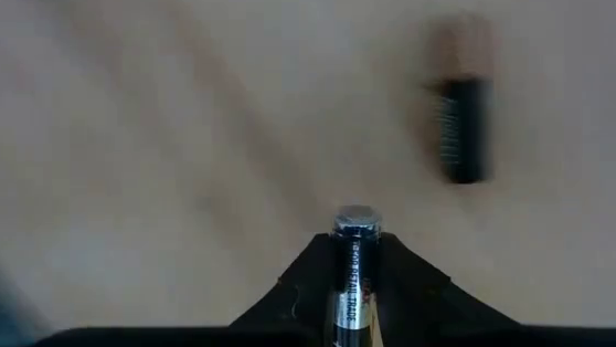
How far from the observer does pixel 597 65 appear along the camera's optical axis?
0.096 meters

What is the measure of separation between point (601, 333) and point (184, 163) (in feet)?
0.466

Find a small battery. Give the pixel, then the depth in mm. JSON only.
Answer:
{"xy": [352, 283], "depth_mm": 88}

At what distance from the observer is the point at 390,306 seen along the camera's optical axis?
3.21 inches

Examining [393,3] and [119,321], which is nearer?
[393,3]

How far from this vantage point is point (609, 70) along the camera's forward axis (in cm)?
9.6

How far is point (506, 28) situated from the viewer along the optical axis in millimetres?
101

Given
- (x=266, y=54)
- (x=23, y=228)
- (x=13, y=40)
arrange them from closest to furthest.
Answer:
(x=266, y=54)
(x=13, y=40)
(x=23, y=228)

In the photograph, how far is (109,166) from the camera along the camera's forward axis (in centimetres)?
16.2

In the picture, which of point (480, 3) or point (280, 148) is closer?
point (480, 3)

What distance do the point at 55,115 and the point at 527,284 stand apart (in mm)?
204

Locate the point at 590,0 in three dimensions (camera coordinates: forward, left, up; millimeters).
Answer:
(93, -75, 46)

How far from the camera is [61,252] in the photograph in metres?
0.192

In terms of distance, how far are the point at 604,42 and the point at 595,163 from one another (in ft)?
0.112

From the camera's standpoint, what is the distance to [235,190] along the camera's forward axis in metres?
0.146

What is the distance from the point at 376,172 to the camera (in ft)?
0.411

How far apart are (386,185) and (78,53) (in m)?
0.134

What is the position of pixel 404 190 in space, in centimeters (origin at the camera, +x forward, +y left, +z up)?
(12.4, -3.4, -0.6)
